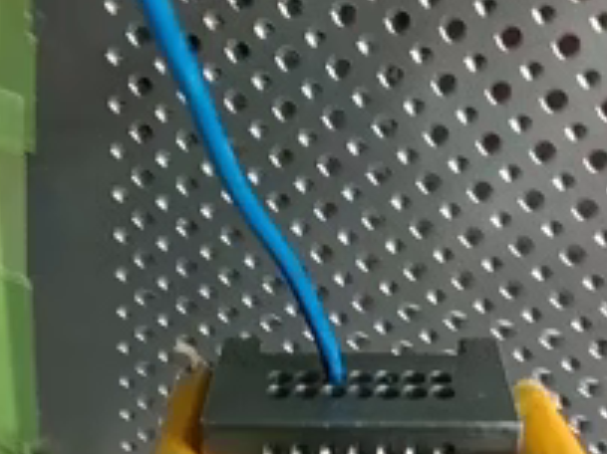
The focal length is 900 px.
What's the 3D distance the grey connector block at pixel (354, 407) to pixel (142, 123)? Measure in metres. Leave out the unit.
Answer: 0.268
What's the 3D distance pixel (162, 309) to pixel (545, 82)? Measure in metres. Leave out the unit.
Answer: 0.194
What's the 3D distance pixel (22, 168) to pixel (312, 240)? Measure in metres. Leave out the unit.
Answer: 0.130
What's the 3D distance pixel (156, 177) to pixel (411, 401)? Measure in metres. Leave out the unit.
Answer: 0.270
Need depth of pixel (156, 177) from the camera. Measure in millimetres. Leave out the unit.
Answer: 379
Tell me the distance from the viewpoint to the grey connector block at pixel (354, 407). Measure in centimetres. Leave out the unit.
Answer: 12.2
